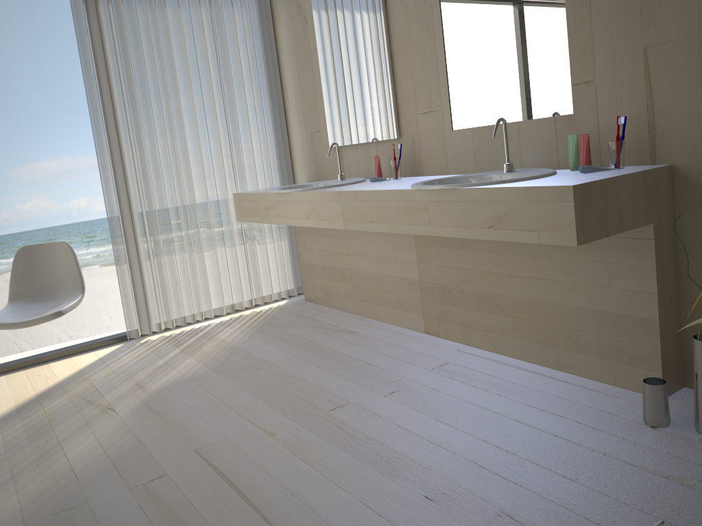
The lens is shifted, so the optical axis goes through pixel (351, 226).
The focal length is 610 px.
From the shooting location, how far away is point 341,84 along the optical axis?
11.3 ft

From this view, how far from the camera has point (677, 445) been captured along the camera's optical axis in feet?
5.71

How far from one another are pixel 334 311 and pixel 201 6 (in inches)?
79.5

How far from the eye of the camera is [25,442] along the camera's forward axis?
2306 millimetres

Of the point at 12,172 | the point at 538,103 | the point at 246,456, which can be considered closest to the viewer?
the point at 246,456

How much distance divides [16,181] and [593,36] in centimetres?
1258

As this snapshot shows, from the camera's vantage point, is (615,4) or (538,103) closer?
(615,4)

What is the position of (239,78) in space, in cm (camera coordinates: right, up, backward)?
(-69, 92, -378)

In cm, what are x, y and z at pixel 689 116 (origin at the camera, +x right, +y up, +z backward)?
(108, 35, -193)

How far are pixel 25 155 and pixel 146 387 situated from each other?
36.9ft

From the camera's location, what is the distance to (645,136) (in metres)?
2.06

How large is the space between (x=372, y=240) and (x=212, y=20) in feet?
5.56

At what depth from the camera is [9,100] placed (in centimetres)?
1206

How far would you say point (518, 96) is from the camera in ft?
8.13

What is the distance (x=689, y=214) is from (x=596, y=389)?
2.26 feet

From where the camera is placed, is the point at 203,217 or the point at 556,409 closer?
the point at 556,409

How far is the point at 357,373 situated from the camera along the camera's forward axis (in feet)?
8.54

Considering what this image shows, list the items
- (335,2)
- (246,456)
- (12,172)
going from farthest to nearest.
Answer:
(12,172) > (335,2) > (246,456)

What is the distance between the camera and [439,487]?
1674 mm

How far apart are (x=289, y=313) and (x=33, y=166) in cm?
1063

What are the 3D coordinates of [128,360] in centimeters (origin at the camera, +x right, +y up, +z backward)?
(-117, -70, -318)

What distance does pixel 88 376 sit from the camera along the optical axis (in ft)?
9.86

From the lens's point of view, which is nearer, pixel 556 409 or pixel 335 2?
pixel 556 409
